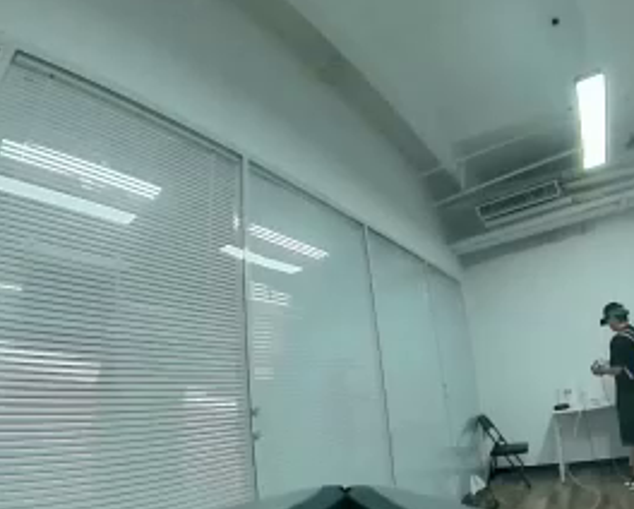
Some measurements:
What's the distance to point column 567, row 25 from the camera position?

214.7 centimeters

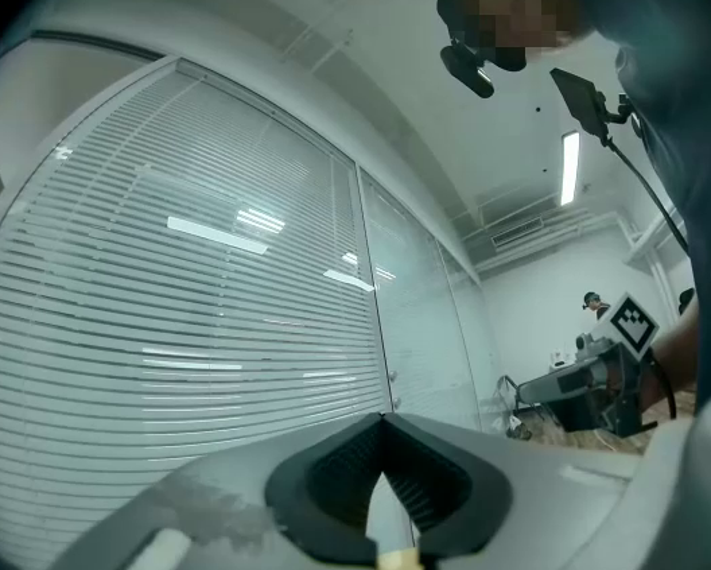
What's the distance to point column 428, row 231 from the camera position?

188.3 centimeters

